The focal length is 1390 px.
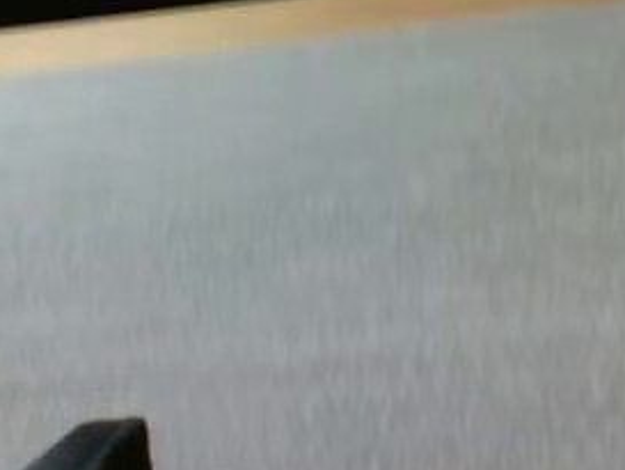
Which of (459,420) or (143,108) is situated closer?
(459,420)

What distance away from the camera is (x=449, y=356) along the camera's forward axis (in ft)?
2.003

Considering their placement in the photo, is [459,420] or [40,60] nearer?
[459,420]

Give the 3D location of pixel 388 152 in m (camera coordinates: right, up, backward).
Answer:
(0.040, 0.044, -0.749)

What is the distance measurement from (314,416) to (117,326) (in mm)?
134

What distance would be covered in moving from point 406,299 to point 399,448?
9.3 cm

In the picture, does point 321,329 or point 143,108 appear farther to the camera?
point 143,108

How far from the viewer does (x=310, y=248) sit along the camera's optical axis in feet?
2.298

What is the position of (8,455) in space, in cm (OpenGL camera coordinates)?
(-13.3, -9.7, -63.9)

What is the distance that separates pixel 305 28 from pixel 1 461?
32.0cm

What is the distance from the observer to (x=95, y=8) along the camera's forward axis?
4.935 ft

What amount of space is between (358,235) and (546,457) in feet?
0.611

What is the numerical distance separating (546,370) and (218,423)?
145 mm

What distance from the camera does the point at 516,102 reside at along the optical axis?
0.754 m

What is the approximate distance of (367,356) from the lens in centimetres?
62.5

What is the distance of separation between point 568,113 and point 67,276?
27.5cm

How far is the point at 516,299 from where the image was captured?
2.058 feet

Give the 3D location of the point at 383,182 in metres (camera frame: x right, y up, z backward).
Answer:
(0.037, 0.028, -0.728)

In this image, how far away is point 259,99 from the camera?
825 millimetres

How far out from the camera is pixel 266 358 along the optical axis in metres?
0.643

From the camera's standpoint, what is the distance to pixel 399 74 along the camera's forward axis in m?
0.805
